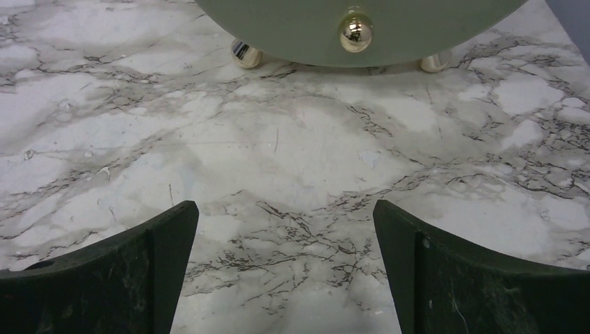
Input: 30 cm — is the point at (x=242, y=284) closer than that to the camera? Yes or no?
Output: yes
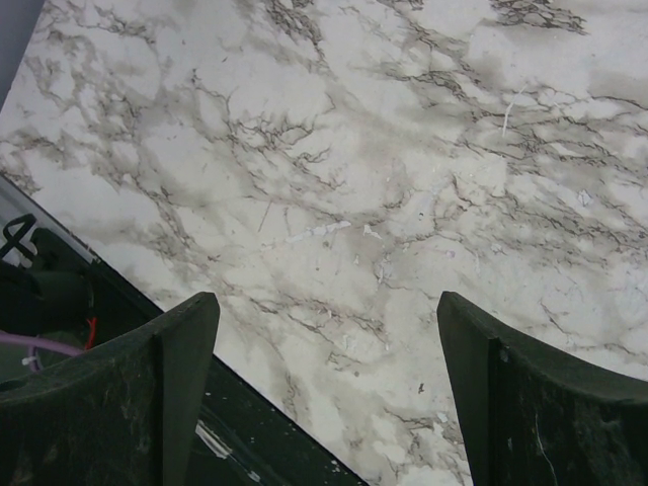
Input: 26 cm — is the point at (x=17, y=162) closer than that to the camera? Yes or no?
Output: no
